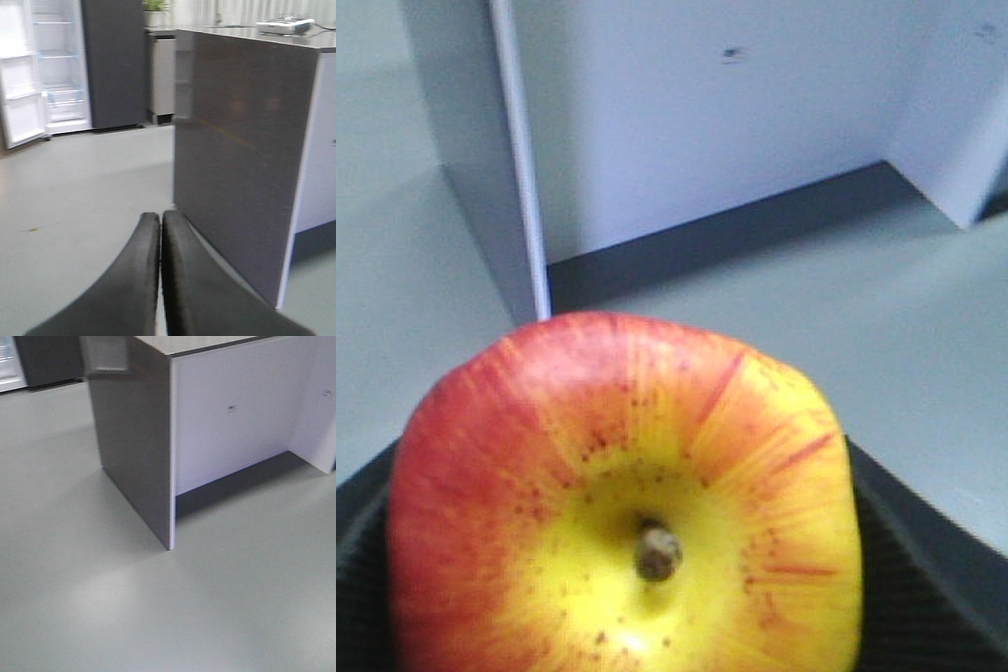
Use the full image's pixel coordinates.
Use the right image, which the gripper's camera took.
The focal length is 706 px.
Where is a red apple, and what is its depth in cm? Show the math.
Pixel: (626, 500)
Edges: (391, 492), (852, 492)
Apparent span = 852 - 391 = 461 px
True span ≈ 5.8 cm
Depth = focal length × true span / apparent span = 706 × 5.8 / 461 = 8.9 cm
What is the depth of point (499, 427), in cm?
8.7
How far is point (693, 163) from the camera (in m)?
1.63
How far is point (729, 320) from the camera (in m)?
1.56
